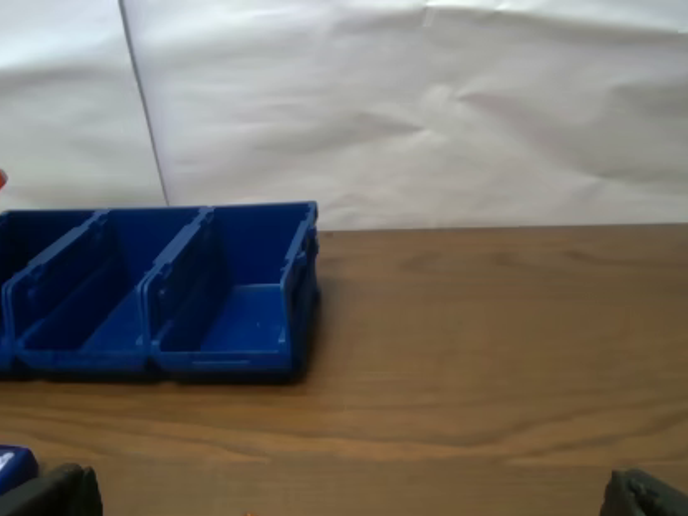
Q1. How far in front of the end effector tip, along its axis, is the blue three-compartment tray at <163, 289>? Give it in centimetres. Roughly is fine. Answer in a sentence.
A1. To be level with the blue three-compartment tray at <163, 289>, the gripper must still advance 26 centimetres.

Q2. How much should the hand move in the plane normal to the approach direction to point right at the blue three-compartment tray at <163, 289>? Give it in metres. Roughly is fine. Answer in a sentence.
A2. To center the blue three-compartment tray at <163, 289> on the tool axis, the gripper moves 0.14 metres to the left and 0.10 metres down.

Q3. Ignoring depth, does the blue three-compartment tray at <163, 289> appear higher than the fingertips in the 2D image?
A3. Yes.

